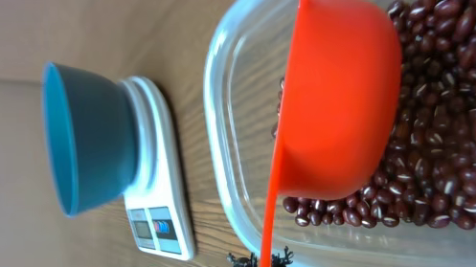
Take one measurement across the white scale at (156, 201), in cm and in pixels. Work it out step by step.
Actual span ~ 21.4 cm
Opposite edges: (133, 77), (165, 257)
Span in the image = sqrt((165 - 133)**2 + (257 - 77)**2) = 183 px
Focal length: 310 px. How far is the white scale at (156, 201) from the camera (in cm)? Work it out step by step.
Depth = focal length * actual span / span in the image = 310 * 21.4 / 183 = 36.3 cm
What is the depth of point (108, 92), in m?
0.312
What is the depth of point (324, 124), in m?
0.092
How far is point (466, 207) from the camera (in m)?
0.103
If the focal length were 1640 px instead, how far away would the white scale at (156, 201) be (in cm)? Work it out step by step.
Depth = focal length * actual span / span in the image = 1640 * 21.4 / 183 = 191.8 cm
